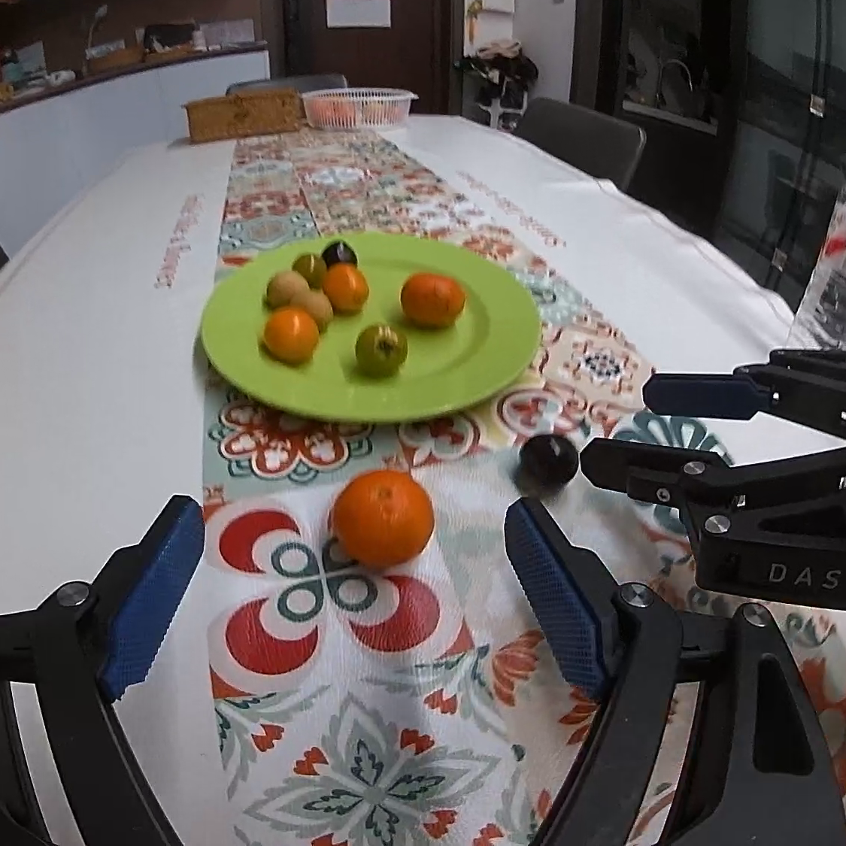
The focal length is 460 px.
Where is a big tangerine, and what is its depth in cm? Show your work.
Position in the image: (382, 518)
Edge pixels: (340, 541), (427, 494)
Size in pixels = √((427 − 340)² + (541 − 494)²) = 99 px
Actual size ≈ 3.7 cm
Distance from the camera = focal length × actual size / size in pixels = 460 × 3.7 / 99 = 17.2 cm
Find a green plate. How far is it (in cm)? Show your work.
Position in the image: (457, 365)
Edge pixels: (201, 328), (540, 328)
Size in pixels = 540 − 201 = 339 px
Actual size ≈ 20.7 cm
Distance from the camera = focal length × actual size / size in pixels = 460 × 20.7 / 339 = 28.1 cm
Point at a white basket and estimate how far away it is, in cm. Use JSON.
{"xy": [328, 107], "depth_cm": 87.6}
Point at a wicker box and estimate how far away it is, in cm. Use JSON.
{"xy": [274, 110], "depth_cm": 86.2}
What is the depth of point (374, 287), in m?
0.332
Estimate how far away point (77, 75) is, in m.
1.454
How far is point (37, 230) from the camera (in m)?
1.209
